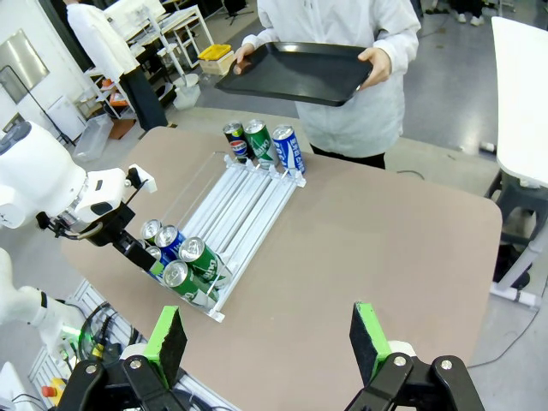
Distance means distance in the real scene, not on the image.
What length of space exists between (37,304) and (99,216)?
597 millimetres

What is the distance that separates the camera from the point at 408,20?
57.2 cm

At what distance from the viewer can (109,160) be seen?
2.819 m

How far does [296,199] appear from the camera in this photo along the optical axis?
0.721 m

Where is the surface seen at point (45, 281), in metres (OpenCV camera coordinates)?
(-2.008, 0.591, 2.166)

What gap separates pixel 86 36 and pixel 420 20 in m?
3.469

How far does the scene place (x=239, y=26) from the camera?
399.7 cm

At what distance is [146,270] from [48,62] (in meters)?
4.393

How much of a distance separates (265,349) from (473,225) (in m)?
0.487

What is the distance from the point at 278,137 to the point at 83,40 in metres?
2.104

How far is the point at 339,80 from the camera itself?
0.604 metres

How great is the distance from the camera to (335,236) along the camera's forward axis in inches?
25.15

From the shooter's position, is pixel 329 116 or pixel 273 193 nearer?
pixel 273 193

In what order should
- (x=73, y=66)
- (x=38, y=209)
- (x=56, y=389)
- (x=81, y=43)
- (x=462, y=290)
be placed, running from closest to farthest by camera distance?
(x=38, y=209), (x=462, y=290), (x=56, y=389), (x=81, y=43), (x=73, y=66)

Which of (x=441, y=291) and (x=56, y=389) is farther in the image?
(x=56, y=389)

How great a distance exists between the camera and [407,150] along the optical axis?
1.863 m

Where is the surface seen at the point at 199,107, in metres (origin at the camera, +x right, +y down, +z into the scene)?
(-0.742, -1.052, 2.904)

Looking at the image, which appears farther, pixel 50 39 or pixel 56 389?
pixel 50 39

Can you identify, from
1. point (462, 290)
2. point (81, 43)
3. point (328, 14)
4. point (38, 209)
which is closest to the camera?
point (38, 209)

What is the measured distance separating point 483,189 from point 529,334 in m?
0.869

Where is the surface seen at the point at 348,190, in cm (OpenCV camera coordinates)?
(16.8, -5.3, 69.3)

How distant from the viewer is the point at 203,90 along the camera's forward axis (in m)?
3.106

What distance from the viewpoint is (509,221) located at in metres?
1.368
